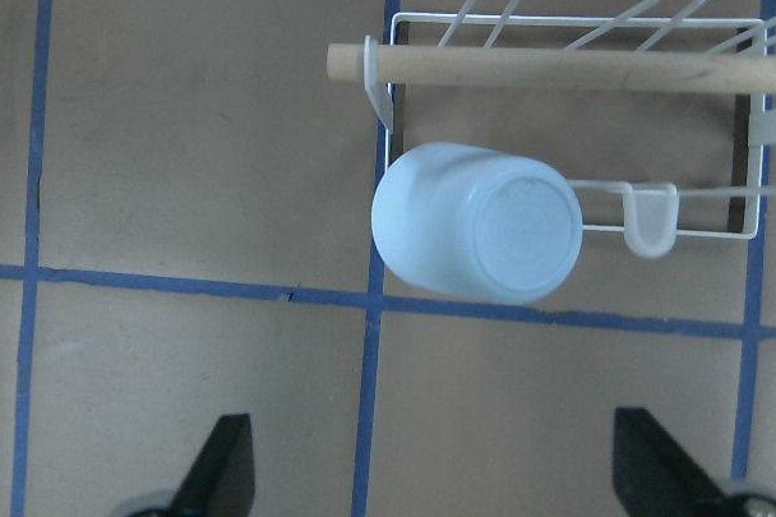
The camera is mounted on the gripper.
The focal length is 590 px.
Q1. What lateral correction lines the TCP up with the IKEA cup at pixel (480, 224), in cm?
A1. Right by 2.3 cm

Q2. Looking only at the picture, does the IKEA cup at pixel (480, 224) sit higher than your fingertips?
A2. Yes

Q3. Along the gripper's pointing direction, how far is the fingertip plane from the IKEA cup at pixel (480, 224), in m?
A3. 0.067 m

